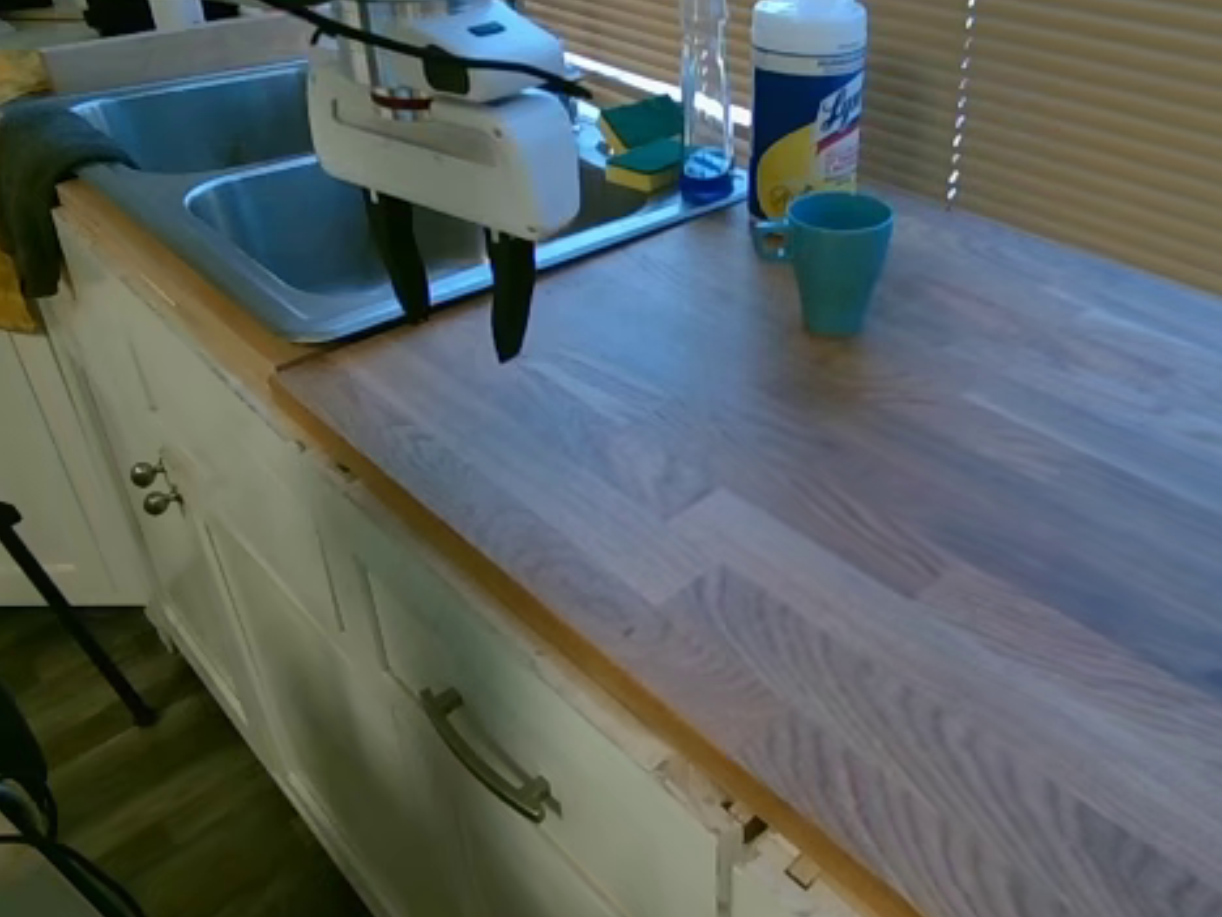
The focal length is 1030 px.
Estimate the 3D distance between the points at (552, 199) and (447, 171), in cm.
7.2
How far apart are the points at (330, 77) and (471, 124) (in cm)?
12.1
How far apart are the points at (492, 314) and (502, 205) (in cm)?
8.6
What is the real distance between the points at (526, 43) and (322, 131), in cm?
17.6
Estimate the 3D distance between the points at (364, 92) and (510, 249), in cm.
12.5
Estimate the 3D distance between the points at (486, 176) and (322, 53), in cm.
15.8
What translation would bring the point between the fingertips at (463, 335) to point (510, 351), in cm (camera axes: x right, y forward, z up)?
3.7, -2.9, -1.1
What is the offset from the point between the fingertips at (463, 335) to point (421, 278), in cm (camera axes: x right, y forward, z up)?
-3.0, 0.8, 3.9
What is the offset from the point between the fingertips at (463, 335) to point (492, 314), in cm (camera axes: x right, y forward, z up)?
2.9, -4.5, 1.1
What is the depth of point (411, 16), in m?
0.533
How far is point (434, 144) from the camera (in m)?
0.585
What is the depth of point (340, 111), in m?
0.627
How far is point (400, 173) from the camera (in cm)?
61.4
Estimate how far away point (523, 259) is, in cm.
61.8
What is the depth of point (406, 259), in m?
0.671
